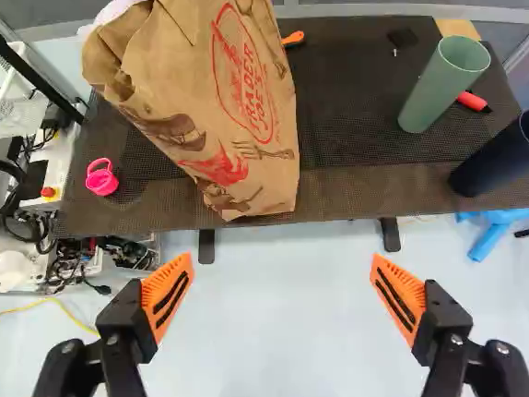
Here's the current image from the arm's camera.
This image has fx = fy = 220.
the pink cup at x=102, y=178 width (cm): 6.0
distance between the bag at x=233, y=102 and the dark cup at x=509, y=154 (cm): 43.1
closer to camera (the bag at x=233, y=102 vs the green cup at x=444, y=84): bag
